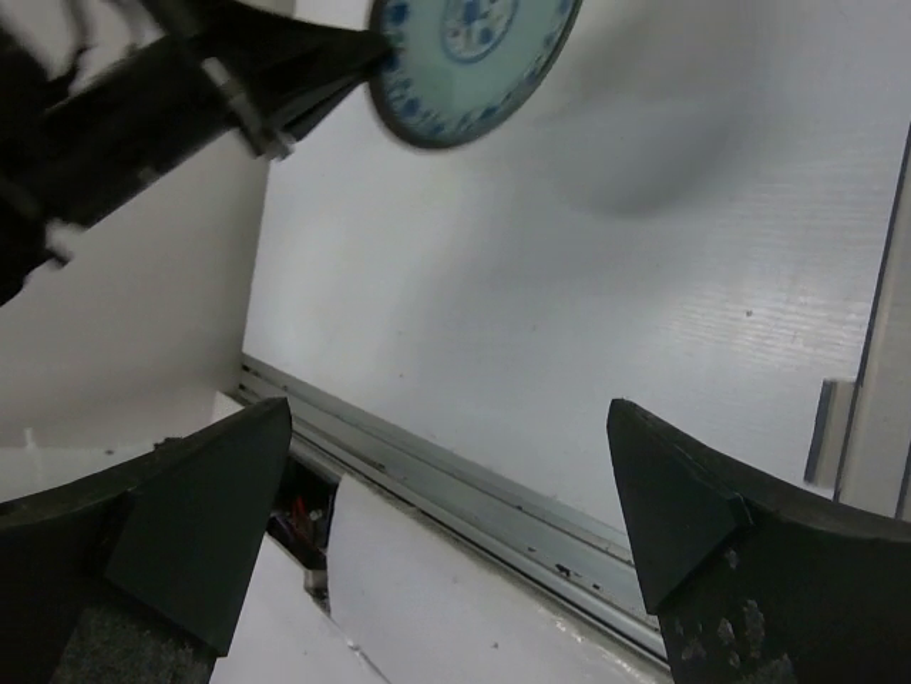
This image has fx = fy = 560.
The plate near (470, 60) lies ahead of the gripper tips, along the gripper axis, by 21.4 centimeters.
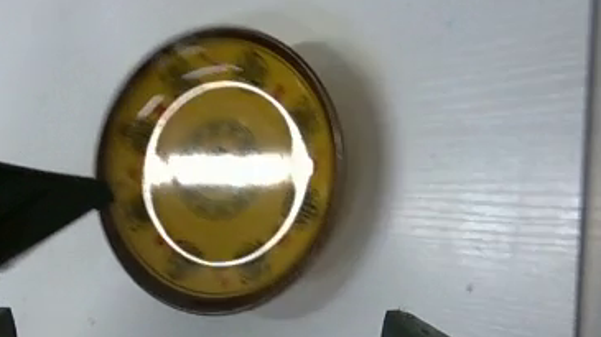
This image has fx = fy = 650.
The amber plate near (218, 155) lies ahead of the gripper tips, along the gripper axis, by 18.2 centimeters.
